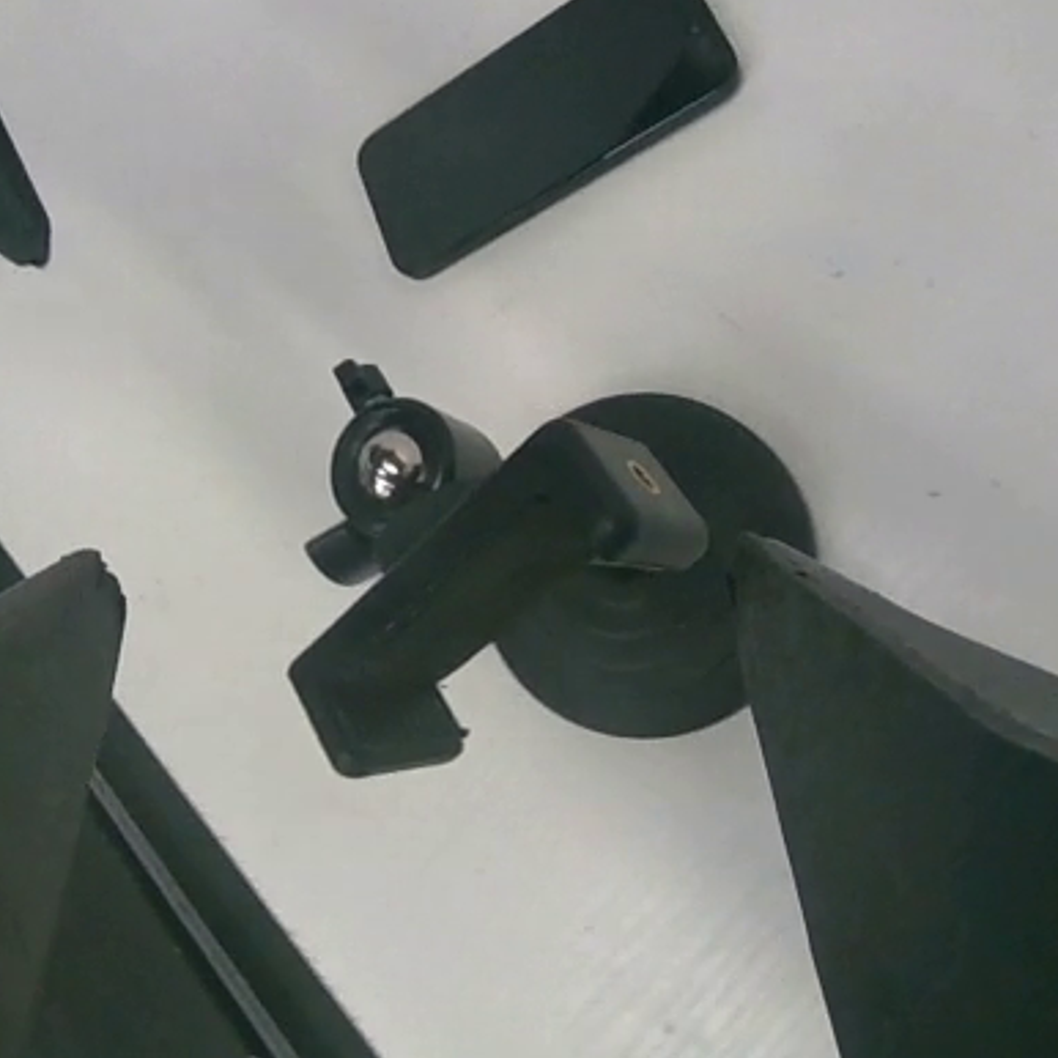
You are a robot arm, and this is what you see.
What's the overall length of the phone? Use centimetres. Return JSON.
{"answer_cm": 14.3}

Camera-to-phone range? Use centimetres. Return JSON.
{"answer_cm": 38.8}

